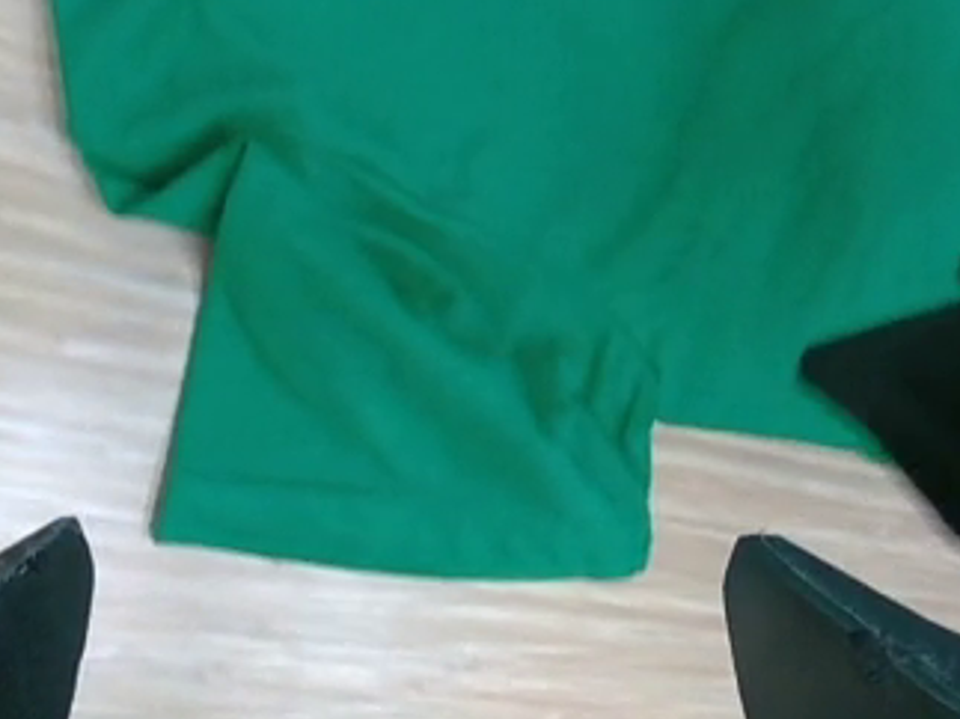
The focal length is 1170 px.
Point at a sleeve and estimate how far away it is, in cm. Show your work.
Position in the image: (411, 402)
Edge pixels: (395, 568), (463, 233)
Apparent span = √((463 − 395)² + (568 − 233)²) = 342 px
True span ≈ 10.5 cm
Depth = focal length × true span ÷ apparent span = 1170 × 10.5 ÷ 342 = 35.9 cm
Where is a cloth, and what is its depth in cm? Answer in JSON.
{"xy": [589, 54], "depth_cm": 35.6}
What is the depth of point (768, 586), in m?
0.13
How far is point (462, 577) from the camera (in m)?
0.38
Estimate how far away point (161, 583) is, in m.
0.33
